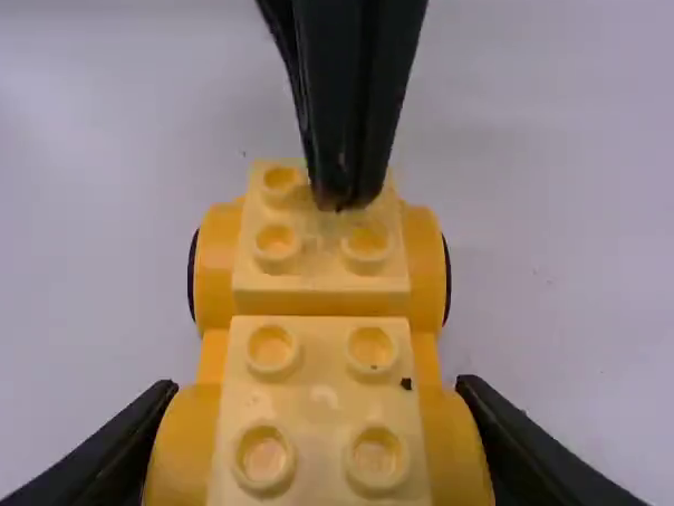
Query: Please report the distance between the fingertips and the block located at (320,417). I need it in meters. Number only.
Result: 0.028
